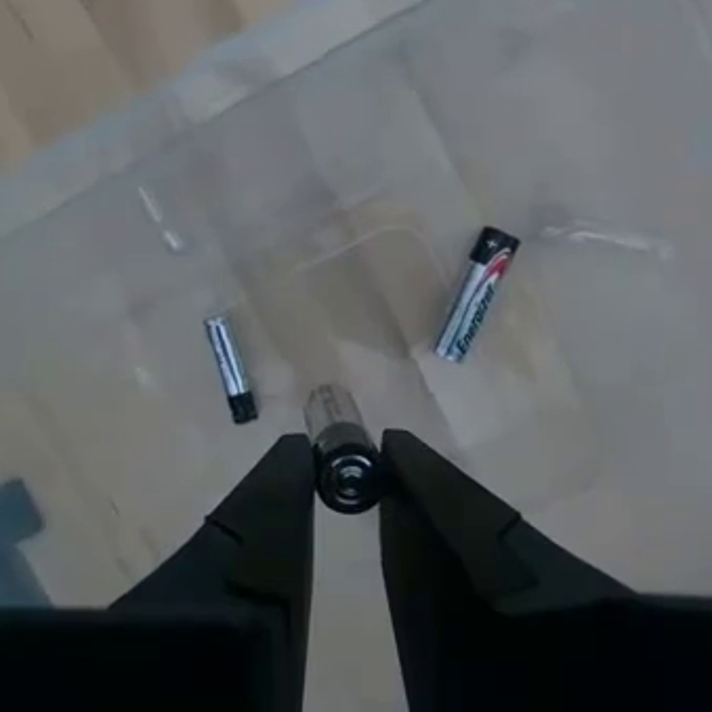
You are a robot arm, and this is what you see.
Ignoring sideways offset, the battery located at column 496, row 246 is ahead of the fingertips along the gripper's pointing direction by 14 centimetres.
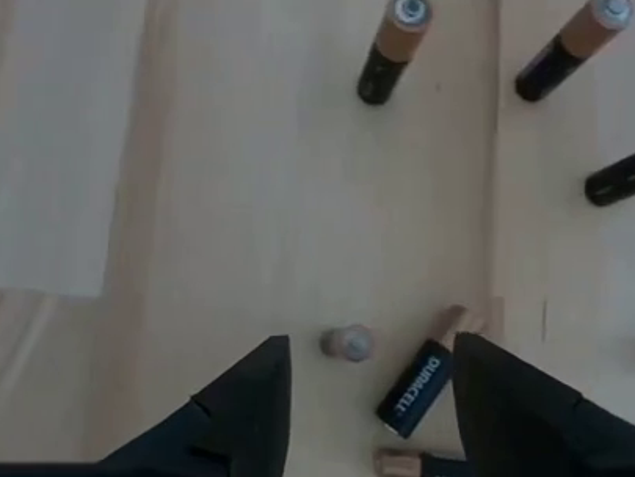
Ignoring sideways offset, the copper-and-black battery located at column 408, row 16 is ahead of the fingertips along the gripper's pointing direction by 7 centimetres.
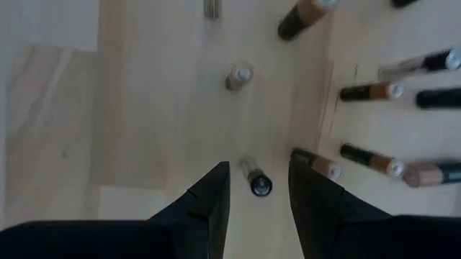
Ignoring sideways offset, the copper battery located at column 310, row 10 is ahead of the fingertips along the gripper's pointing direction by 2 centimetres.
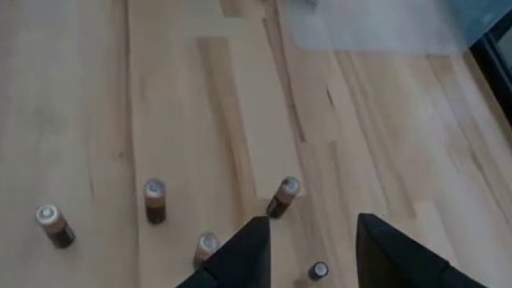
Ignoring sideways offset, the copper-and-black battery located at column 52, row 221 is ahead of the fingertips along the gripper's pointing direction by 11 centimetres.
